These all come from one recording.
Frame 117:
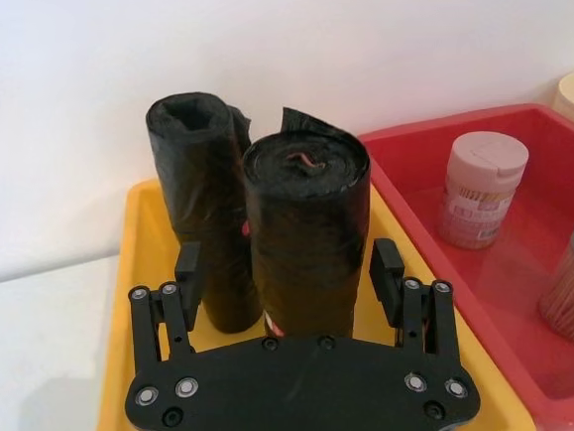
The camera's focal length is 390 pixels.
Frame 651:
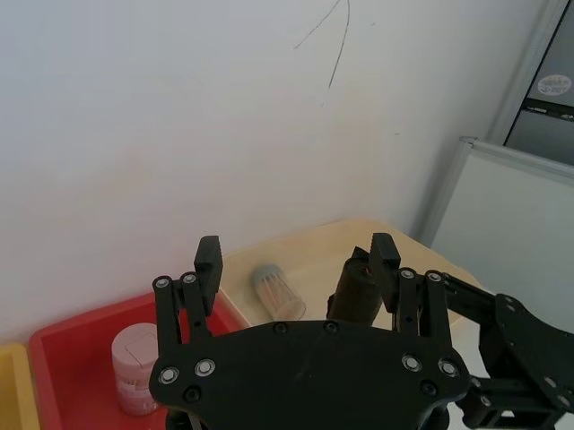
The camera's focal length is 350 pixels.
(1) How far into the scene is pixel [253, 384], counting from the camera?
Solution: About 9 centimetres.
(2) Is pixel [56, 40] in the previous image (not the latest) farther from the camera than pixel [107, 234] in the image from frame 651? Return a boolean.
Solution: False
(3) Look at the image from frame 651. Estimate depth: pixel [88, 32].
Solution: About 27 centimetres.
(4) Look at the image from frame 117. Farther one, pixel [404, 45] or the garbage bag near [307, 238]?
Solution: Pixel [404, 45].
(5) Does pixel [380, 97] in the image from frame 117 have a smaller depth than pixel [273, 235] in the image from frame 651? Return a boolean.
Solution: True
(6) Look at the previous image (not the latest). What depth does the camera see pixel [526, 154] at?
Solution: About 28 centimetres.
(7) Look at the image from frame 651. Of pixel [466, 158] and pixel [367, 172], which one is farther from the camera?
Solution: Pixel [466, 158].
